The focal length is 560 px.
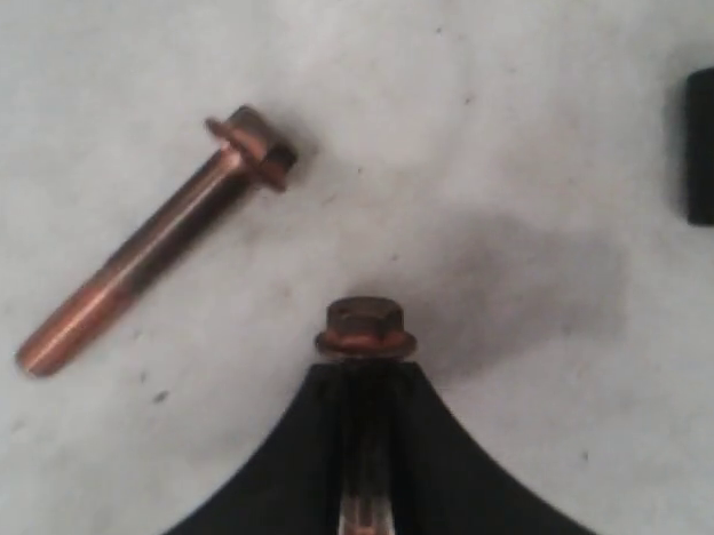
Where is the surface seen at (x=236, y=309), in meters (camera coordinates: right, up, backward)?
(-0.025, -0.009, -0.117)

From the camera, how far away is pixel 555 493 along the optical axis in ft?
0.429

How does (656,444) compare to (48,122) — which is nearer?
(48,122)

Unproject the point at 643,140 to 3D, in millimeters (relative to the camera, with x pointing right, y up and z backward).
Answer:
(63, 28, -123)

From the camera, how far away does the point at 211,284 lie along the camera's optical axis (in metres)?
0.115

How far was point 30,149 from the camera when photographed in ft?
0.353

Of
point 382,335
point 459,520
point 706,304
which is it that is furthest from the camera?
point 706,304

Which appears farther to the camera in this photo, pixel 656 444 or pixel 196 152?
pixel 656 444

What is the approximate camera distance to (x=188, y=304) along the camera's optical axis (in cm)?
11.6

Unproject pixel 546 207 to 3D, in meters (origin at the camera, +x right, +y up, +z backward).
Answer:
(0.041, 0.013, -0.122)

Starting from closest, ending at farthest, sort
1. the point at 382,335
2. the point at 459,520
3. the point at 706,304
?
the point at 459,520 < the point at 382,335 < the point at 706,304

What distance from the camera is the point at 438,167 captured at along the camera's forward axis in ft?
0.386

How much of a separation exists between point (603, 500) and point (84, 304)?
120mm

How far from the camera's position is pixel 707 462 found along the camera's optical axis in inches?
5.29

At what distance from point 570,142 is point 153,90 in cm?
8.6

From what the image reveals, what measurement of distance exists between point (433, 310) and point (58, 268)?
0.248ft

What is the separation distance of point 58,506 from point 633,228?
13.5 centimetres

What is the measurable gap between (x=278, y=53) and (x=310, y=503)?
0.082m

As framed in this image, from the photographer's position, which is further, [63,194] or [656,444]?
[656,444]

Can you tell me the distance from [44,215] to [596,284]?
0.115m

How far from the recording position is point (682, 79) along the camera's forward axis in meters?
0.123

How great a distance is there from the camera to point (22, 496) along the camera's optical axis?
0.383ft

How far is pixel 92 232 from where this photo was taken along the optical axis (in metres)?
0.111
